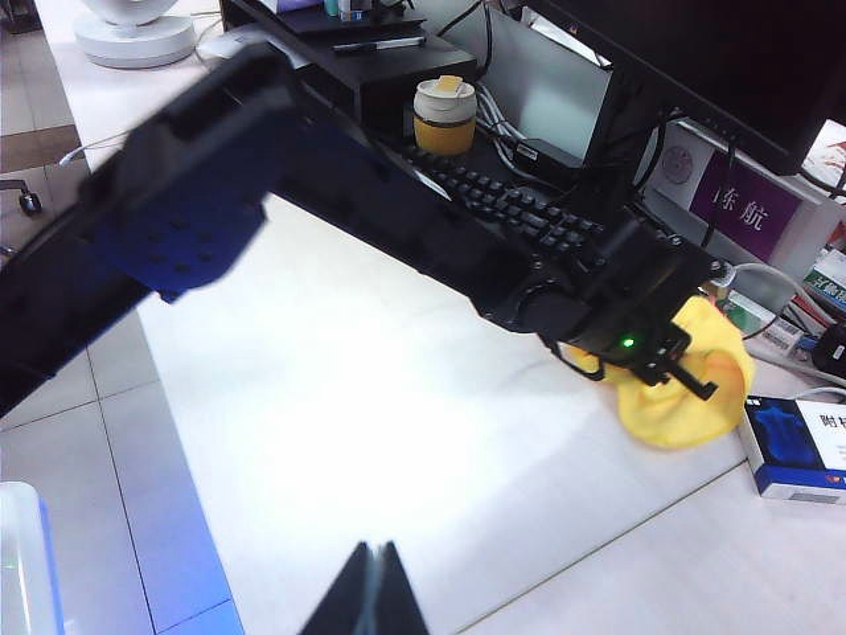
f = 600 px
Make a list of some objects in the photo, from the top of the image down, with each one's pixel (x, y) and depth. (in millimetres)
1. white round device: [122, 33], 1062 mm
2. black computer monitor: [764, 76], 409 mm
3. black monitor stand: [374, 89], 819 mm
4. yellow and white cup: [444, 107], 793 mm
5. purple name plate: [754, 212], 632 mm
6. blue and white box: [796, 449], 530 mm

